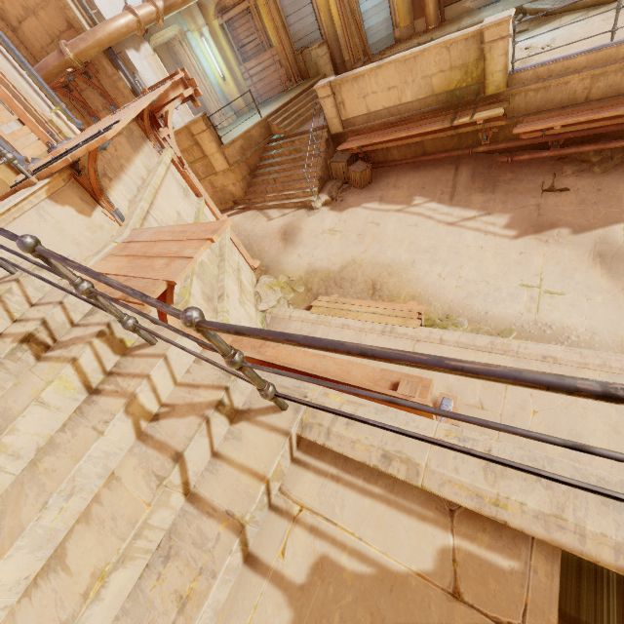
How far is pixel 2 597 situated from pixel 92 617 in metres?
0.53

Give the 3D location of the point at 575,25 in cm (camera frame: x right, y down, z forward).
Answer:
(679, -737, 803)

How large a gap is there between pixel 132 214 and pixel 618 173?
10.8m

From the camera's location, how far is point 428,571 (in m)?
1.39

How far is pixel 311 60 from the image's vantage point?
12.9 metres

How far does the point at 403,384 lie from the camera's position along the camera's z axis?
1.91 meters

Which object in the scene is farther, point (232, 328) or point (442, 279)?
point (442, 279)

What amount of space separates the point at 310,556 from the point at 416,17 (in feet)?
60.1

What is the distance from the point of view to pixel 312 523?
169cm

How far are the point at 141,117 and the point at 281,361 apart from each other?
284 inches

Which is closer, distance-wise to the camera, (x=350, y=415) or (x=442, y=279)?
(x=350, y=415)

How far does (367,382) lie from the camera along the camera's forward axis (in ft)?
6.75

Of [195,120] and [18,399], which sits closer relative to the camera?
[18,399]

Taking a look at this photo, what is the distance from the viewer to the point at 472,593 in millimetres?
1295

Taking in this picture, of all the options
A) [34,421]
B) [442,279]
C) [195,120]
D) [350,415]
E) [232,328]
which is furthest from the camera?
[195,120]

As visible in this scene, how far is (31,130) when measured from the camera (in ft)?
21.4

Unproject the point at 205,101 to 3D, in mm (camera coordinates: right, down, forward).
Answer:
(-4652, -9155, 13594)

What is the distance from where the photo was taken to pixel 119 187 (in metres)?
4.75

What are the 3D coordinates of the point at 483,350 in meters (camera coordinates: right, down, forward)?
(3.03, 0.68, 5.52)

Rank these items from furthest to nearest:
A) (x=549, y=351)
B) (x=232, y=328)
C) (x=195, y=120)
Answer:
(x=195, y=120)
(x=549, y=351)
(x=232, y=328)

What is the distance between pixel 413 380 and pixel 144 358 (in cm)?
189

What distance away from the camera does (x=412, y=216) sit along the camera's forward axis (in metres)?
9.16

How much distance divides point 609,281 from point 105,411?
893 cm
